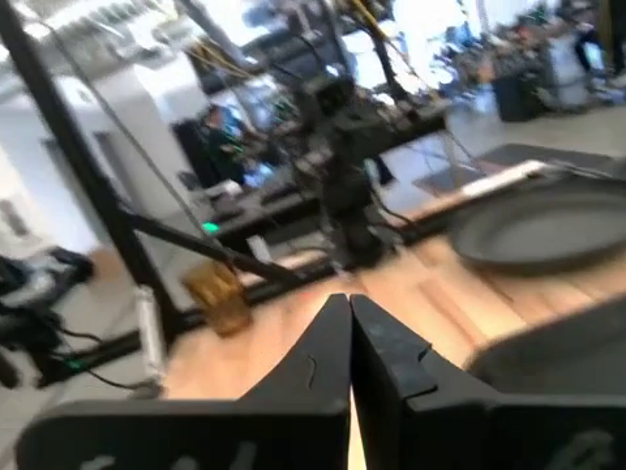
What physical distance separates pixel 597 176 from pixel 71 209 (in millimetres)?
4867

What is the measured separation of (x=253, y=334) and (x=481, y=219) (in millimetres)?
393

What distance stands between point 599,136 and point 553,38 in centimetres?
146.2

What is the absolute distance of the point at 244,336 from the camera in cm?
65.0

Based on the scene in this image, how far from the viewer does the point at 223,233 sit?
1085 millimetres

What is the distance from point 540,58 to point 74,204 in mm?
5026

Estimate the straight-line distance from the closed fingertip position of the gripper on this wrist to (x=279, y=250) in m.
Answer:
0.981

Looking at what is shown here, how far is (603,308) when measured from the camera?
1.244ft

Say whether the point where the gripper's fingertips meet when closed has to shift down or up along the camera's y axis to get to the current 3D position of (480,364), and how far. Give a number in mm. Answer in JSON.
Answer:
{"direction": "down", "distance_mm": 96}

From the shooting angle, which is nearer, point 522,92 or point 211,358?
point 211,358

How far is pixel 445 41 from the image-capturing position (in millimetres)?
4812

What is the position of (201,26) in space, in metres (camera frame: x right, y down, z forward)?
(-1.209, -2.256, 4.569)

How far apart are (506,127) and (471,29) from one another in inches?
48.96

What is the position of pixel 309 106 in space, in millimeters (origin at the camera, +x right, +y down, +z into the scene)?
(-4, -169, 558)

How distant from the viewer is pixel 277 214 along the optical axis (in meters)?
1.089

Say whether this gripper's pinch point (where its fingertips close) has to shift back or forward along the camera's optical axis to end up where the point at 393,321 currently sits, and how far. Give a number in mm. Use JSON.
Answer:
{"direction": "back", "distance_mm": 21}

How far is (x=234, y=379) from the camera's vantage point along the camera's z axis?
1.786 ft

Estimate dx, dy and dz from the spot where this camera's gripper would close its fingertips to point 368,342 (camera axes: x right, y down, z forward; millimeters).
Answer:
(0, 1, -29)

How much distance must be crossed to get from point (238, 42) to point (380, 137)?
4.690m

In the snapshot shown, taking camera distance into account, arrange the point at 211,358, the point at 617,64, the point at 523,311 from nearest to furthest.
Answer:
1. the point at 523,311
2. the point at 211,358
3. the point at 617,64

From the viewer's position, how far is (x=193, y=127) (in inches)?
186.36

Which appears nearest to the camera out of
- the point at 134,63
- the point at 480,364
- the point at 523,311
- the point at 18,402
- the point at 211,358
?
the point at 480,364

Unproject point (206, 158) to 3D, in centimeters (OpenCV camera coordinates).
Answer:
(-119.7, -85.8, 475.6)

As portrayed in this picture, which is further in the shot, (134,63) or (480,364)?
(134,63)

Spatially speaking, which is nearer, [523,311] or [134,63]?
[523,311]

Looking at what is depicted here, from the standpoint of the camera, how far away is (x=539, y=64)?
4.167 metres

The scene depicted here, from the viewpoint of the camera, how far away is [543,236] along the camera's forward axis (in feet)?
1.875
